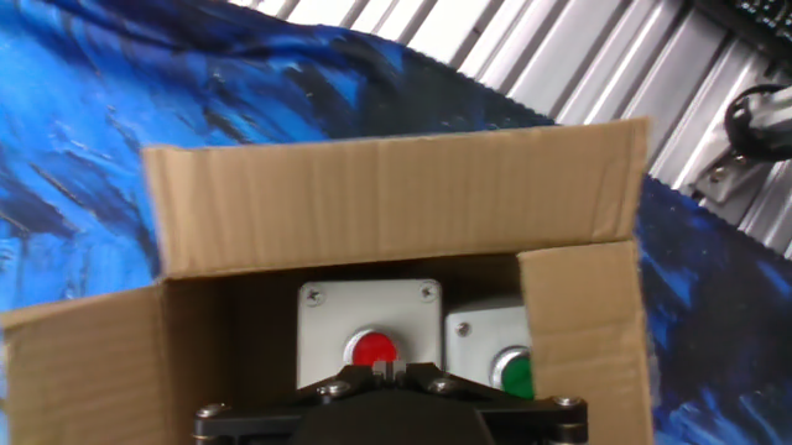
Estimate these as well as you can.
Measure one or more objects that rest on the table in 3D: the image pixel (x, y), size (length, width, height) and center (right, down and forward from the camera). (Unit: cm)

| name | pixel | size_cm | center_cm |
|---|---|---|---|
| metal bracket | [724, 176] | [3.3, 2.7, 2.1] | [23.5, -3.2, 40.0] |

